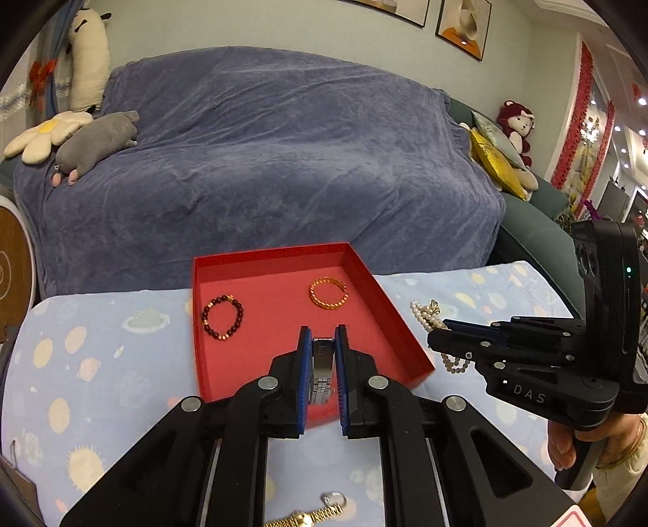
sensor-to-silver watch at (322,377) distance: 11.2 centimetres
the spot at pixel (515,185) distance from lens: 114.7 centimetres
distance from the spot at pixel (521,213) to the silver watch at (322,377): 141.5 centimetres
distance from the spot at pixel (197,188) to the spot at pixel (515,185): 164.7 centimetres
